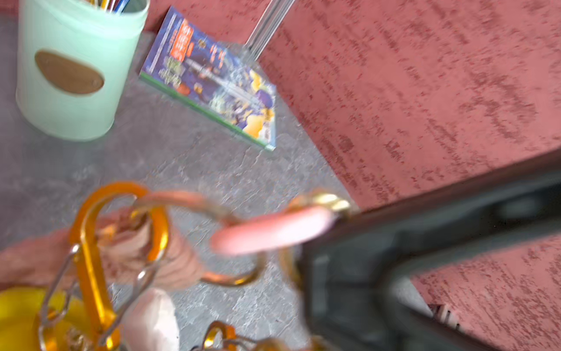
Depth estimate for the spot at pixel (460,167), please. Use cm. Return JSON.
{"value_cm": 61.3}

What's the camera depth reading for the spot at pixel (483,269)? Use cm. Return JSON.
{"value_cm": 62.5}

what is distance of the spot at pixel (431,5) to the camera
Use cm. Return JSON.
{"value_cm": 59.5}

Can you tell if the spot at pixel (228,12) is closer to the camera than the spot at pixel (291,71)? Return JSON.
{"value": true}

Give the depth of the spot at pixel (69,128) relative to the camera. Use cm. Return JSON.
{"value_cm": 30.4}

How distant is the spot at pixel (460,167) from the spot at pixel (291,71)? Use cm. Return JSON.
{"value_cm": 41.9}

Compute the depth of the spot at pixel (155,21) in camera coordinates. Use cm. Return JSON.
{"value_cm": 54.7}

